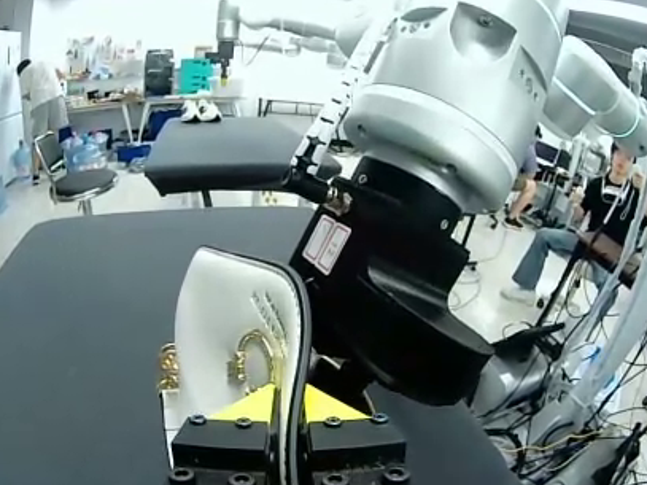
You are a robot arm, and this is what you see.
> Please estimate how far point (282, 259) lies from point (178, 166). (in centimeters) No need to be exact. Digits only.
64
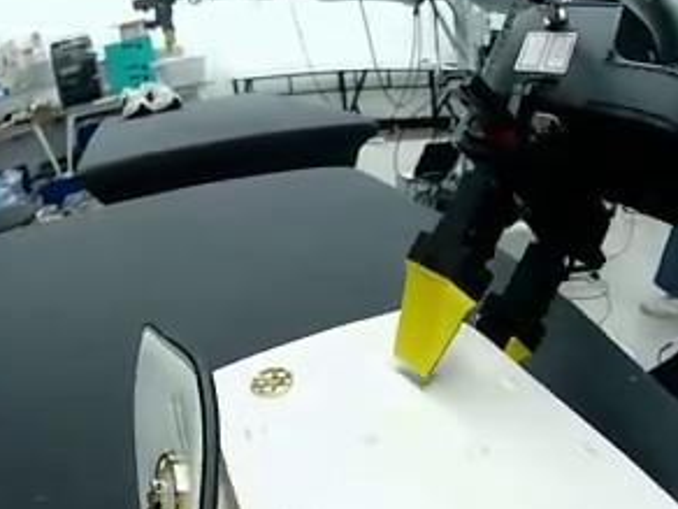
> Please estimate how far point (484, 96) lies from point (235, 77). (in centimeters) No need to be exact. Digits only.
461
